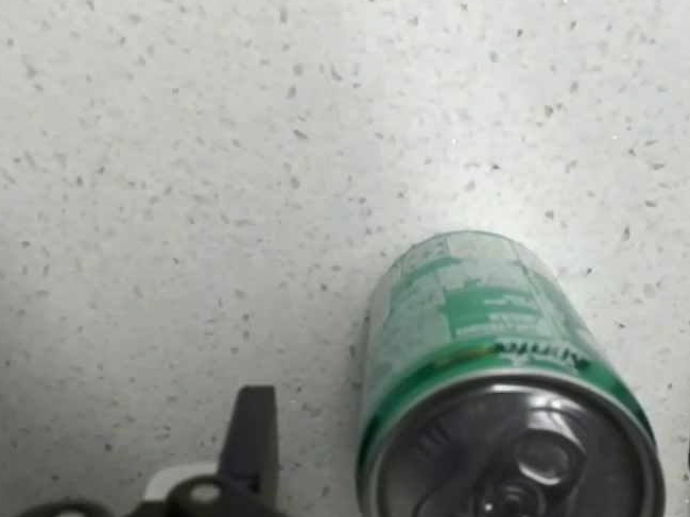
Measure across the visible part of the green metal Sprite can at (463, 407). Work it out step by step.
Actual span ≈ 4.9 cm
Edges: (362, 413), (633, 397)
Span in pixels = √((633 − 362)² + (413 − 397)²) = 271 px
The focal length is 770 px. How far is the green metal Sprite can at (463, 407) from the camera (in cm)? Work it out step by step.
Depth = focal length × actual span / span in pixels = 770 × 4.9 / 271 = 13.9 cm
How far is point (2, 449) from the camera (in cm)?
26.6
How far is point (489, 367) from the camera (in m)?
0.13
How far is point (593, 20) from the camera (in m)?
0.20
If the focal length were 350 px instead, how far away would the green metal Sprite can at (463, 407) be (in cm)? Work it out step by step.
Depth = focal length × actual span / span in pixels = 350 × 4.9 / 271 = 6.3 cm
